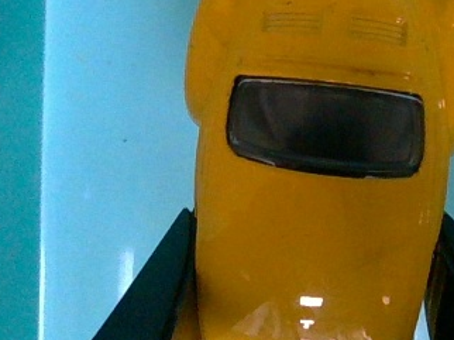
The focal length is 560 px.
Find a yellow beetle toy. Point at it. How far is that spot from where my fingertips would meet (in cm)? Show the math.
Where the fingertips would meet: at (298, 215), depth ≈ 10.2 cm
Yellow beetle toy: at (327, 160), depth ≈ 7.4 cm
Forward = object depth - fingertip depth = 7.4 - 10.2 = -2.8 cm
Right of the fingertips ≈ 0.1 cm
Down from the fingertips ≈ -1.3 cm
Total distance = √(forward² + right² + down²) = √((-2.8)² + 0.1² + (-1.3)²) = 3.1 cm
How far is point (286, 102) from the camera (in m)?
0.075
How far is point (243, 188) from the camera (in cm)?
7.6
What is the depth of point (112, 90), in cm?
17.0
